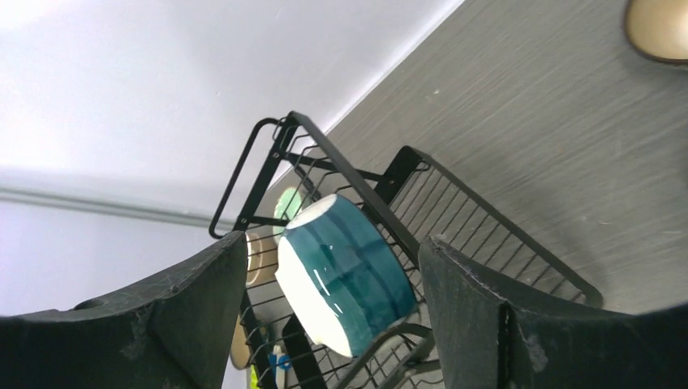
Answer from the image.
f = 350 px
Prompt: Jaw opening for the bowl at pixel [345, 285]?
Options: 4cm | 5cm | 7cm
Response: 7cm

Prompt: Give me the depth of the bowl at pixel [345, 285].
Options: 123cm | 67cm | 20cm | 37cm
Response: 20cm

